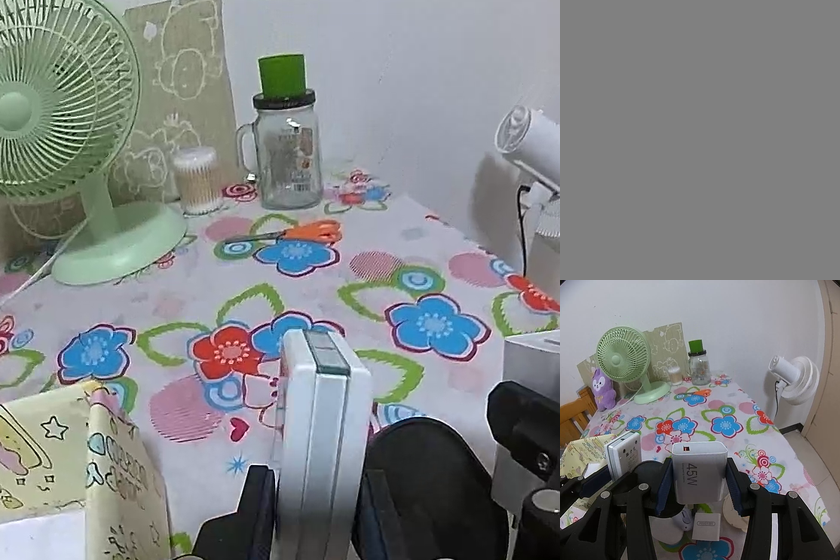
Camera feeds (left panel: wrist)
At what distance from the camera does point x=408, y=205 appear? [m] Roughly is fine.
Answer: Approximately 0.55 metres.
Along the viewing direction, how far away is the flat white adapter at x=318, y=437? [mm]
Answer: I'd say 99 millimetres.
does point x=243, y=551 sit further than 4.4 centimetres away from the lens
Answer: Yes.
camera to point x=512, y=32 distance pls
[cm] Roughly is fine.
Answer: Estimated at 69 centimetres.
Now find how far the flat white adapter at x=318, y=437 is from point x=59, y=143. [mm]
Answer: It's about 374 millimetres.
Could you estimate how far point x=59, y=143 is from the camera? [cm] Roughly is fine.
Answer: 37 centimetres, roughly.
